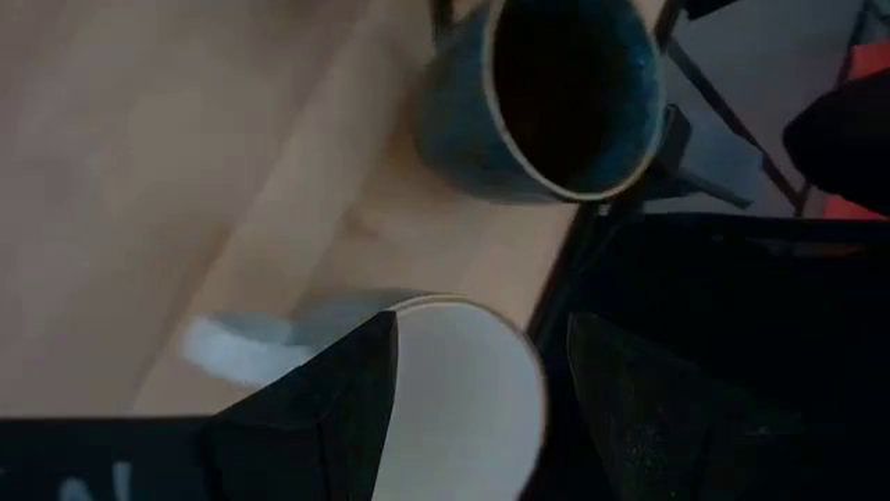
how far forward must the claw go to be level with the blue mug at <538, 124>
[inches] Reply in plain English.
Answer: The blue mug at <538, 124> lies ahead of the gripper tips, along the gripper axis, by 6.6 in.
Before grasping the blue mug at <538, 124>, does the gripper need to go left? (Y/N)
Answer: N
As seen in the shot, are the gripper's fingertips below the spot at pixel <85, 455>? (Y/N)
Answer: N.
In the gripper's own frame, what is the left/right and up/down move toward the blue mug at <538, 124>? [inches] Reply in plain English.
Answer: The alignment correction needed for the blue mug at <538, 124> in the gripper frame is 1.6 in to the right and 1.5 in up.
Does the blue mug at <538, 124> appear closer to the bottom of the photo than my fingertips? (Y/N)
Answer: N.
